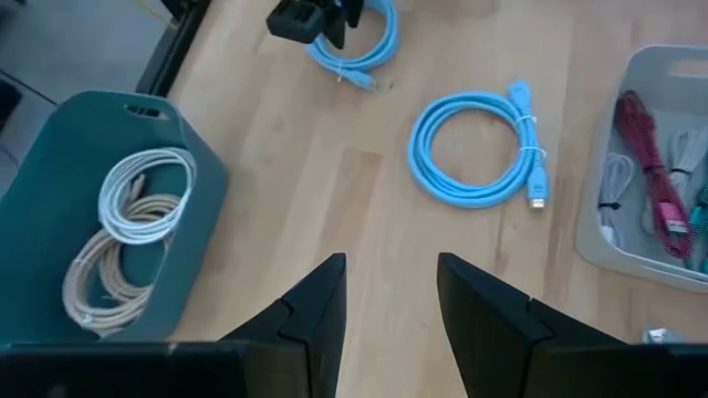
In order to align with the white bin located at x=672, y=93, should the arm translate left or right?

right

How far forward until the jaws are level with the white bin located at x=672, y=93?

approximately 26.1 cm

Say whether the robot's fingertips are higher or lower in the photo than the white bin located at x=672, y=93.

lower

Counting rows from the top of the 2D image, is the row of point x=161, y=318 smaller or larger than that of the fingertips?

larger

